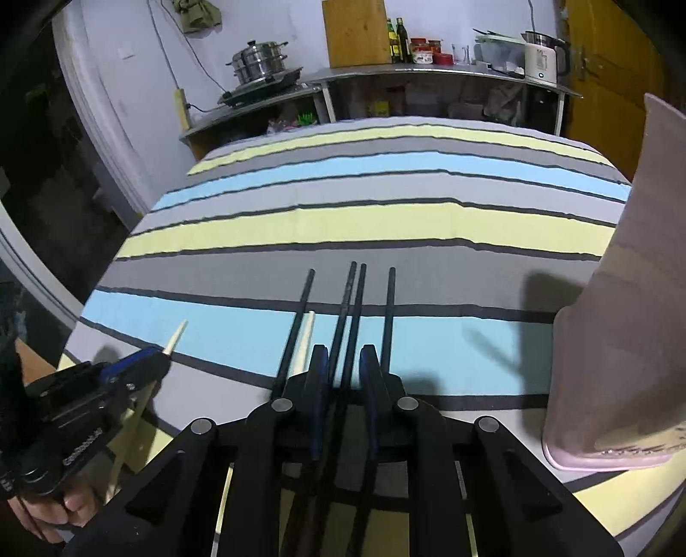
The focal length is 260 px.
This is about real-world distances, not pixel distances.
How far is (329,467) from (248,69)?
1.359 meters

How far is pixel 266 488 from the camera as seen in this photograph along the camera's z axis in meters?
0.046

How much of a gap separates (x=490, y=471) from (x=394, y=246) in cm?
15.1

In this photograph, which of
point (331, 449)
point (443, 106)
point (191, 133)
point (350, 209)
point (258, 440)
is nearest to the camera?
point (258, 440)

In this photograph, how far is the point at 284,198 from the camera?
24.9 centimetres

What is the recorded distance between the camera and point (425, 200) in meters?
0.203

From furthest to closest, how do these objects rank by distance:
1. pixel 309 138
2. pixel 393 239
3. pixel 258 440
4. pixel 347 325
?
pixel 309 138 > pixel 393 239 > pixel 347 325 > pixel 258 440

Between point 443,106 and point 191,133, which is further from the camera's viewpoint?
point 443,106

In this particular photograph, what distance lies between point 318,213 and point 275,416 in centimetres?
18.0

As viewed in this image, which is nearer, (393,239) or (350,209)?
(393,239)

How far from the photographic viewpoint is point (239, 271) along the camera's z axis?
19.7cm

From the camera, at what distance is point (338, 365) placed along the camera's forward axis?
5.34 inches

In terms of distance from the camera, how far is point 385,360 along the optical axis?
13.2 cm

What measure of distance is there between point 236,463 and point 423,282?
0.449ft

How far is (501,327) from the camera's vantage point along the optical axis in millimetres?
126

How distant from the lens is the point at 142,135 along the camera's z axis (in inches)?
29.81

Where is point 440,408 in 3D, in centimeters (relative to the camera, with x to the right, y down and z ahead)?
(4.7, 5.8, 11.0)

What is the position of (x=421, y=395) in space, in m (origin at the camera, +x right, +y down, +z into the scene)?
(0.039, 0.052, 0.116)

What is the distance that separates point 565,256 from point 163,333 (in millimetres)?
317

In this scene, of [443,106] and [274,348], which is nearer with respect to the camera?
[274,348]

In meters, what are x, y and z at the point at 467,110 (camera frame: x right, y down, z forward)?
(0.635, -0.880, 0.982)

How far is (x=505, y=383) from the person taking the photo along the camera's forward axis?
0.108 m

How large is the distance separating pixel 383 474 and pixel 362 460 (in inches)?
0.46
